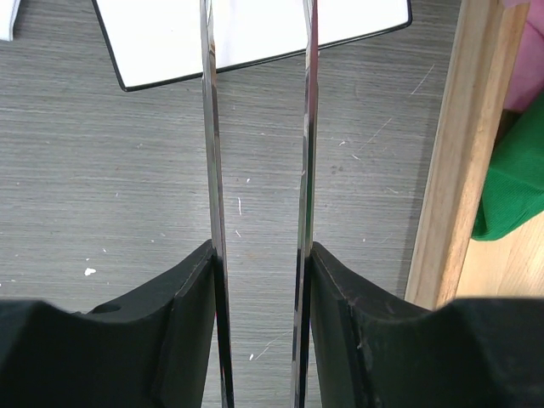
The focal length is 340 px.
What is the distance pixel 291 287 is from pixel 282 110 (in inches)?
6.62

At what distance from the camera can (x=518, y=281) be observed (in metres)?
0.344

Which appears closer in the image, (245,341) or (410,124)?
(410,124)

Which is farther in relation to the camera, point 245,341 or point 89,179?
point 245,341

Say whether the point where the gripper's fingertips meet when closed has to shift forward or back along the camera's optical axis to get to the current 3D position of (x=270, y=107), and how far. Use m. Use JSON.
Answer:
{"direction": "forward", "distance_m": 0.122}

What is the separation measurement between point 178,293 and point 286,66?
0.734 ft

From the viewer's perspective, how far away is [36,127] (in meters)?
0.262

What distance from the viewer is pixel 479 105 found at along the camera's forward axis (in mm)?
235

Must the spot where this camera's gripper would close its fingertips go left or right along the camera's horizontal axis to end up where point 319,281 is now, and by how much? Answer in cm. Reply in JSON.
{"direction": "right", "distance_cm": 1.9}

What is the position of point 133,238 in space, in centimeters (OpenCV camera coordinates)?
(-12.0, 2.7, 29.9)

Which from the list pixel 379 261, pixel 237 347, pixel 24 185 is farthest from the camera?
pixel 237 347

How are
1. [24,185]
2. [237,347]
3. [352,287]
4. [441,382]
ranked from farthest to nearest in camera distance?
[237,347] > [24,185] > [352,287] > [441,382]

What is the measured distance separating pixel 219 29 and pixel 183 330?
217 millimetres

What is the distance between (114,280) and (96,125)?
0.468 ft

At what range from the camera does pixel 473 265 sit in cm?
33.3

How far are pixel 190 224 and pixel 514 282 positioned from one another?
1.098 feet

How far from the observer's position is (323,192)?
29.9 centimetres

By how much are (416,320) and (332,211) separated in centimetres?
26.5

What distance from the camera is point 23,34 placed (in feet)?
0.788

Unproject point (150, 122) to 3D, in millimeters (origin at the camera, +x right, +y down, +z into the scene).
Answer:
(-94, -68, 268)

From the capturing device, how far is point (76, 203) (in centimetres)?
28.5

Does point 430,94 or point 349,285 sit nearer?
point 349,285

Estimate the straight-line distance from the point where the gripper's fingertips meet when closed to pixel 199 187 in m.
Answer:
0.155

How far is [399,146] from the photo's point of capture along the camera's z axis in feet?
0.954

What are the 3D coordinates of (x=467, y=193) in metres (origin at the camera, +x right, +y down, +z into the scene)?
(0.153, -0.011, 0.253)

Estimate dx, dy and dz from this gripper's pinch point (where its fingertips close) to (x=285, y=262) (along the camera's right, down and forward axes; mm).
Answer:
(19, 34, 170)

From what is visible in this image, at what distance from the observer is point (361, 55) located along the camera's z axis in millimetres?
264
